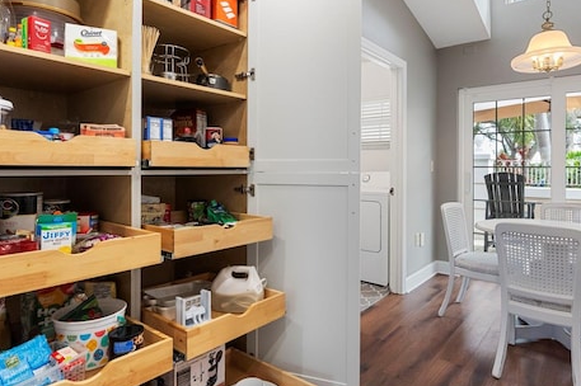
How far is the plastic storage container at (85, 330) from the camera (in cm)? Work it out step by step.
Edges: (52, 320), (125, 320)
Real span: about 23.3 cm
Span in pixels = 125 - 52 = 73 px
Focal length: about 370 px
Depth = focal length * real span / span in pixels = 370 * 23.3 / 73 = 118.1 cm
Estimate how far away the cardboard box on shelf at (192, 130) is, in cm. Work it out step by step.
Edges: (201, 110), (201, 147)
Real span: about 17.4 cm
Span in pixels = 147 - 110 = 37 px
Depth = focal length * real span / span in pixels = 370 * 17.4 / 37 = 174.0 cm
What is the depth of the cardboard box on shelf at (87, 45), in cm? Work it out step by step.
Edges: (64, 41), (118, 49)
Real span: about 19.1 cm
Span in pixels = sqrt((118 - 64)^2 + (49 - 41)^2) = 55 px
Depth = focal length * real span / span in pixels = 370 * 19.1 / 55 = 128.5 cm
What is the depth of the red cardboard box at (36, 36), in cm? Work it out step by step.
Edges: (36, 16), (36, 51)
Real span: about 11.2 cm
Span in pixels = 51 - 16 = 35 px
Depth = focal length * real span / span in pixels = 370 * 11.2 / 35 = 118.4 cm
